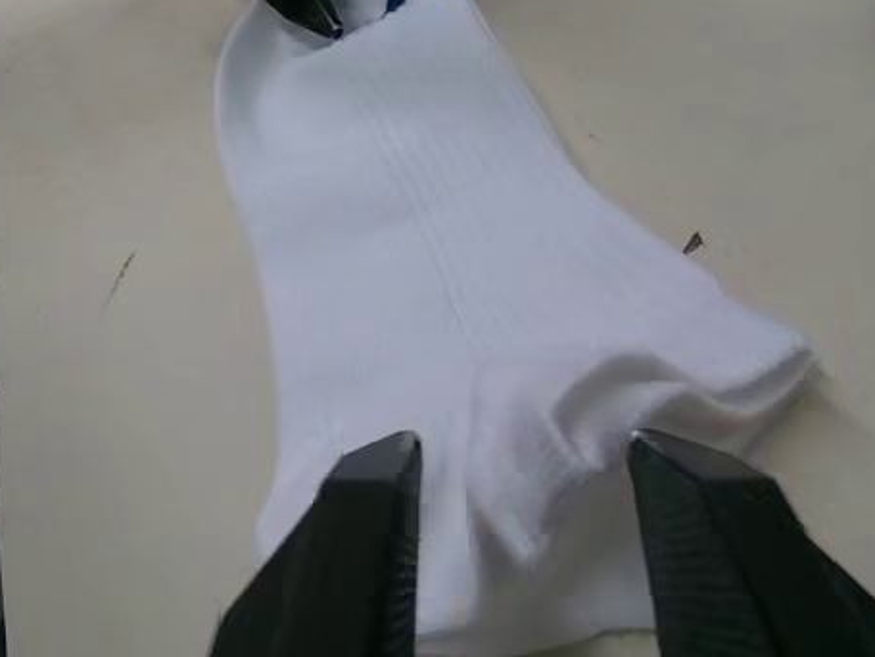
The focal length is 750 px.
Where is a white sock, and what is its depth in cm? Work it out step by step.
Pixel: (463, 298)
Endpoints: (272, 489), (589, 184)
Size in pixels = sqrt((589 - 272)^2 + (489 - 184)^2) = 440 px
Physical size ≈ 9.7 cm
Distance = focal length * physical size / size in pixels = 750 * 9.7 / 440 = 16.5 cm
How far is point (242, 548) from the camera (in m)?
0.147
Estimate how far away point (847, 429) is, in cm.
12.6
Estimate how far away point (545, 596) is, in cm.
11.2
